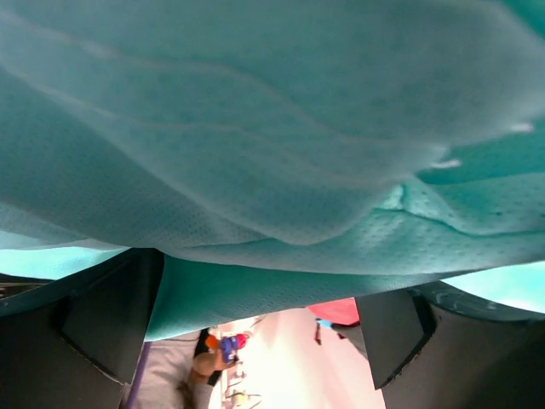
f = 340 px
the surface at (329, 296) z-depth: 0.10 meters
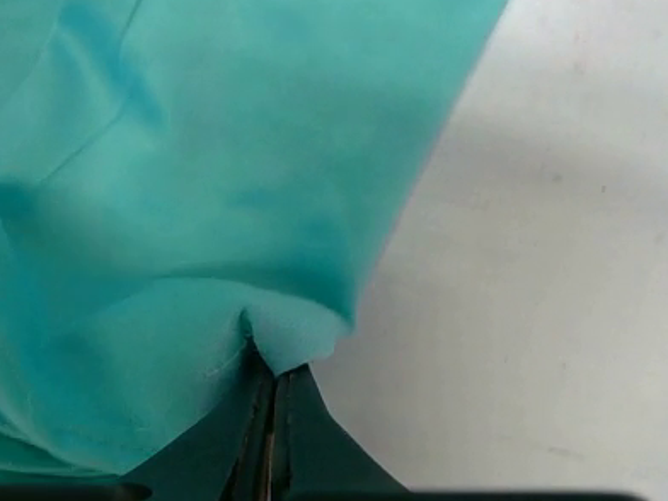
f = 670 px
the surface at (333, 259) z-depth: 0.21 meters
